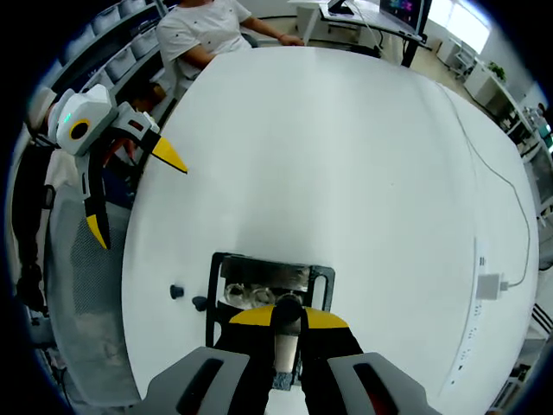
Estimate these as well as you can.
The camera sees the dark rubber stopper at (289,309) at a depth of 5 inches.
The direct distance between the black vise at (212,298) and the dark rubber stopper at (289,309) works out to 5 inches.
The camera's distance to the point at (169,296) comes out to 8 inches.
The z-distance from the camera to the point at (285,120) is 9 inches.
The camera's distance to the black vise at (212,298) comes out to 7 inches.
The distance separating the point at (359,92) and the point at (289,342) is roughly 15 inches.
The distance from the camera to the point at (281,116) is 10 inches.
The point at (359,92) has a depth from the camera of 10 inches.
